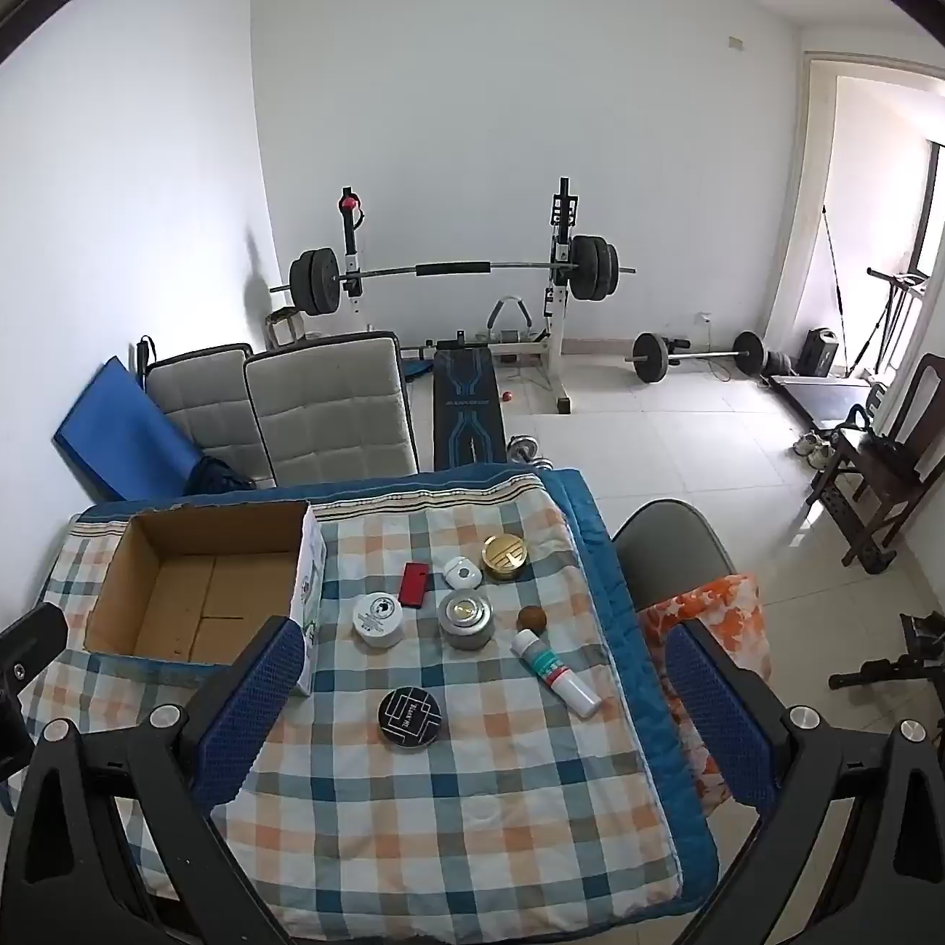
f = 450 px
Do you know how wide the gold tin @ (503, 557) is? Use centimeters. Roughly 6.8 cm
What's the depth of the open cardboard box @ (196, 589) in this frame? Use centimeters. Roughly 60.2 cm
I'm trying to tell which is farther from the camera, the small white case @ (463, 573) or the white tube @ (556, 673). The small white case
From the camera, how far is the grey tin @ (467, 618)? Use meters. Roughly 0.536 m
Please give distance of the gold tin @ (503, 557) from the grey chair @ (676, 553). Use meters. Roughly 0.246 m
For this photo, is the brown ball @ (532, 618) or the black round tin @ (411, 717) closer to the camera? The black round tin
